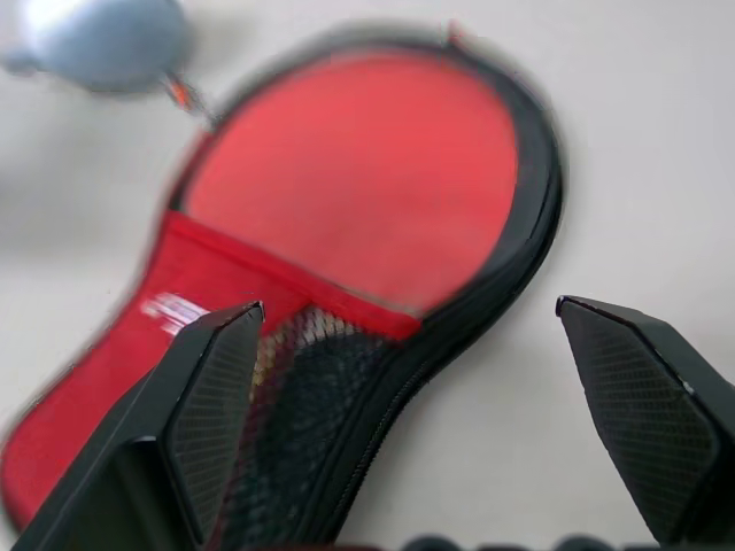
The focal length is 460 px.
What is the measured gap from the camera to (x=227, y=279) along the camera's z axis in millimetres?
173

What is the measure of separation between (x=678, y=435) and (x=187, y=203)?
192 mm

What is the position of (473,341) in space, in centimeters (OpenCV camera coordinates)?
(3.8, 2.3, 15.4)

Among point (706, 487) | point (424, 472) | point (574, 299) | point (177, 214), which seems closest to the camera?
point (706, 487)

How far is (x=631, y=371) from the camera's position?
76 mm

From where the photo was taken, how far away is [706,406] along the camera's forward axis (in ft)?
0.199

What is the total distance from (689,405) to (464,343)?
93 millimetres

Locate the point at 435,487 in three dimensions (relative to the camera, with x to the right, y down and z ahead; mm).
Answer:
(23, 65, 138)

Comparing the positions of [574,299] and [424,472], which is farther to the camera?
[424,472]

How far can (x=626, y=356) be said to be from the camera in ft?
0.254

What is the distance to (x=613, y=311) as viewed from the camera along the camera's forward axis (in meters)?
0.086

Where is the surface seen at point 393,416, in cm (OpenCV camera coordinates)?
(1.0, 4.6, 14.8)

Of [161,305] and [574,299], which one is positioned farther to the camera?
[161,305]

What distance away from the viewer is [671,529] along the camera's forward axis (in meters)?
0.067

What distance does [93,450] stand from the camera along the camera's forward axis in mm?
58

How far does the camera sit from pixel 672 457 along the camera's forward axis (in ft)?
0.217

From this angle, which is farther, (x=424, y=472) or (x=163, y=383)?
(x=424, y=472)

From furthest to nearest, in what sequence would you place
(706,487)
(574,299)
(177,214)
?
(177,214) > (574,299) > (706,487)

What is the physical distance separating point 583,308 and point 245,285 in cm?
11.8

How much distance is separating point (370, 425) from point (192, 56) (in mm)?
221

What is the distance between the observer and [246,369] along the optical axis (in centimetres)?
9.1

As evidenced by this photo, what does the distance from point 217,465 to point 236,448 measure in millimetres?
10

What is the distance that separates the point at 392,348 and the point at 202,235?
0.091m
